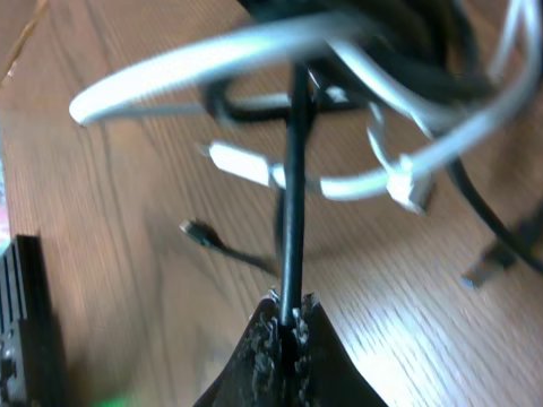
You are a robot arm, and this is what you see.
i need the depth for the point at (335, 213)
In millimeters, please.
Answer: 200 mm
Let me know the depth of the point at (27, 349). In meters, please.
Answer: 0.326 m
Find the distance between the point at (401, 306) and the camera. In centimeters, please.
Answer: 16.9 cm
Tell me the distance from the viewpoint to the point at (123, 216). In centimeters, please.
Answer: 32.2 cm
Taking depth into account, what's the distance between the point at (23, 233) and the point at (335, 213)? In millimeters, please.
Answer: 412 mm
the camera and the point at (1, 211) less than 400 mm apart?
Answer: no
